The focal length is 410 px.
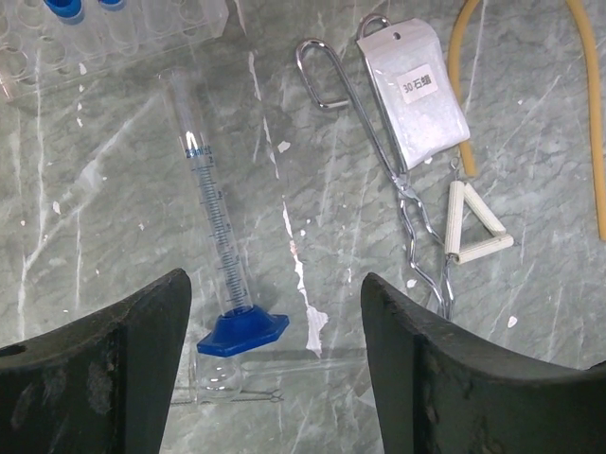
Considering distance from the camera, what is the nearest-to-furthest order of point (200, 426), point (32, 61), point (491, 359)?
point (491, 359), point (32, 61), point (200, 426)

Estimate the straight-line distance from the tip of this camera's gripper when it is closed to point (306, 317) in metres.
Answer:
0.149

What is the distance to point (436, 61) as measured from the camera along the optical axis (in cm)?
29.4

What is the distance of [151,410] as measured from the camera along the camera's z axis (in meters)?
0.108

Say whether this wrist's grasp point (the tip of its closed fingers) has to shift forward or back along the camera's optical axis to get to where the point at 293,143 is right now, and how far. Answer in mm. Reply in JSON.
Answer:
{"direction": "forward", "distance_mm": 128}

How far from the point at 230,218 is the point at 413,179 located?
5.48 inches

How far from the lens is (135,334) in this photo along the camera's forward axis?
3.78 inches

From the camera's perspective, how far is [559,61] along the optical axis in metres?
0.341

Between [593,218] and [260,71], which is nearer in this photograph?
[260,71]

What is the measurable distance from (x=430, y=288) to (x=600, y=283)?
182mm

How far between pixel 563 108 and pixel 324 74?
0.215 m

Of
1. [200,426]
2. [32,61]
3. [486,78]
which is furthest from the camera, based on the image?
[486,78]

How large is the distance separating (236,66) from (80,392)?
23.2 cm

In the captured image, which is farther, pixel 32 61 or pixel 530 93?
pixel 530 93

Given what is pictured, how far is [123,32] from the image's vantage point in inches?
8.70

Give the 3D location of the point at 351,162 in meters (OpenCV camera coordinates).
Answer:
(0.034, -0.046, 0.292)

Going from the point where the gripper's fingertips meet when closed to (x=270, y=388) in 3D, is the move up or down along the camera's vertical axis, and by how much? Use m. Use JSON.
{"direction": "down", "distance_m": 0.096}

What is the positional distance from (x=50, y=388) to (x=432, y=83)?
0.969 ft

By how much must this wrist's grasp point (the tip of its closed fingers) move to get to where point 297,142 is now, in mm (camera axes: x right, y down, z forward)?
(7, -76, 129)

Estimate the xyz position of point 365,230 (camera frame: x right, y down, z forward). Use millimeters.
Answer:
(45, 2, 299)

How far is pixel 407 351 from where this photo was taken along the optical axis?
88 mm

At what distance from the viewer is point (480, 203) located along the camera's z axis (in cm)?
31.8

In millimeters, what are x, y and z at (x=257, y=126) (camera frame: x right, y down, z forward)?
(-30, -66, 269)

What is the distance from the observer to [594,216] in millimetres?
368

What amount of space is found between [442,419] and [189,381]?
234 mm

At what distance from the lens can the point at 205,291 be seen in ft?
0.877
